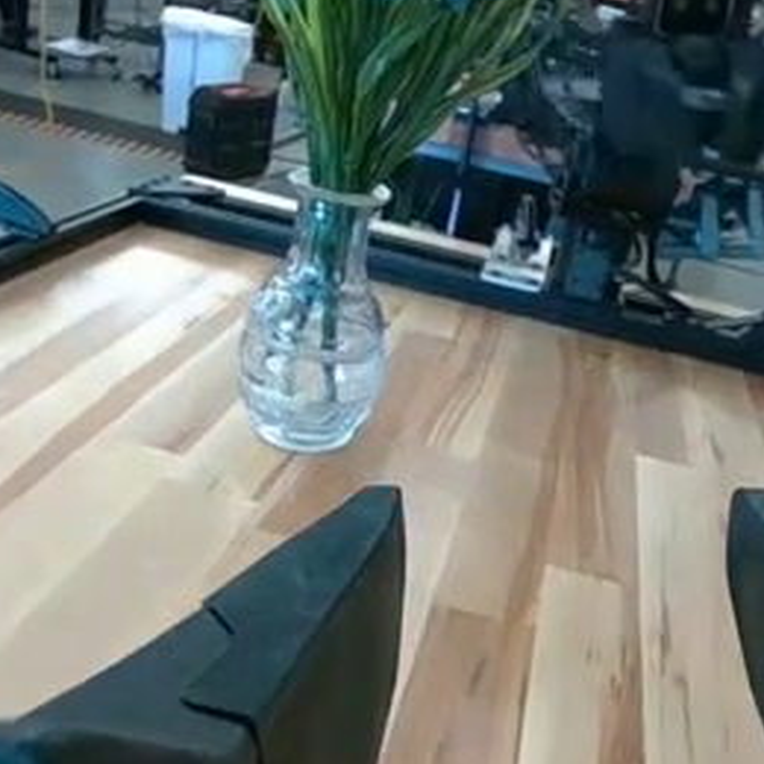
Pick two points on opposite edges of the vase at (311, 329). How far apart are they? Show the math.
Real size ≈ 13.3 cm
Edges: (310, 451), (314, 186)
Apparent size = √((314 - 310)² + (451 - 186)²) = 265 px
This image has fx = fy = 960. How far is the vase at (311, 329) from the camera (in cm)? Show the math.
Distance from the camera = focal length · real size / apparent size = 960 · 13.3 / 265 = 48.2 cm
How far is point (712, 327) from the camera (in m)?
0.761
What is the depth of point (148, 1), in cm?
519.0
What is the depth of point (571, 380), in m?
0.651
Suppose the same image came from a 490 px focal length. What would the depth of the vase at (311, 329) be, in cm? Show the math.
Distance from the camera = focal length · real size / apparent size = 490 · 13.3 / 265 = 24.6 cm
